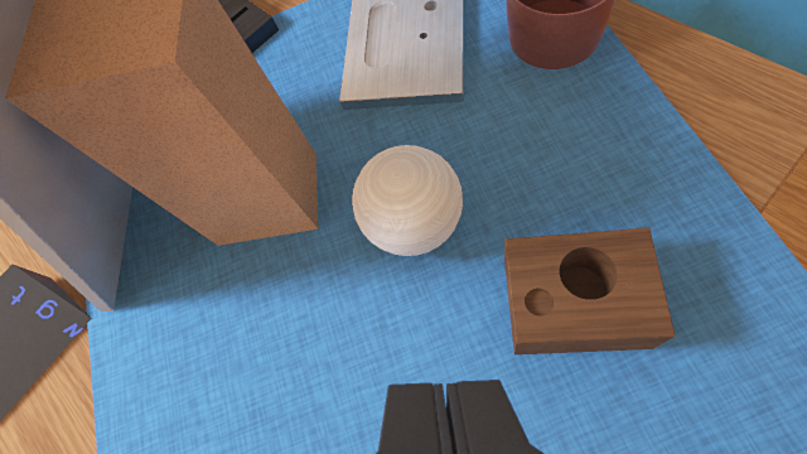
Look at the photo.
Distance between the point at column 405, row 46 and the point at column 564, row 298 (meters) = 0.23
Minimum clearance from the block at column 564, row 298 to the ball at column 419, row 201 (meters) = 0.03
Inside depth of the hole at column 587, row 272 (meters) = 0.03
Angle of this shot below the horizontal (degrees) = 64
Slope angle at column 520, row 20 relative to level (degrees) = 88
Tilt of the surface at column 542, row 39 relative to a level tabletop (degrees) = 87
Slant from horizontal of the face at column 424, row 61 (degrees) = 0
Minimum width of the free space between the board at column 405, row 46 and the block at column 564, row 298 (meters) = 0.13
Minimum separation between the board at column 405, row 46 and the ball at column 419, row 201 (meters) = 0.07
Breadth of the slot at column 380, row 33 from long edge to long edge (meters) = 0.02
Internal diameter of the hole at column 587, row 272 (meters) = 0.03
